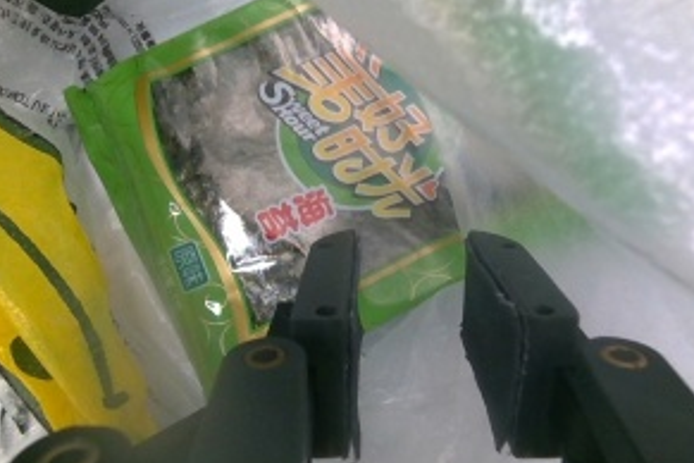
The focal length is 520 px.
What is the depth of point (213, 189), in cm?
14.7
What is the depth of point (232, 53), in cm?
15.6
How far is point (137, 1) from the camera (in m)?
0.167
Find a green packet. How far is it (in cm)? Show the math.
Location: (256, 130)
Endpoints: (137, 248), (425, 109)
Size in pixels = sqrt((425 - 137)^2 + (248 - 109)^2) = 320 px
Physical size: about 9.2 cm
Depth = focal length * physical size / size in pixels = 520 * 9.2 / 320 = 14.9 cm
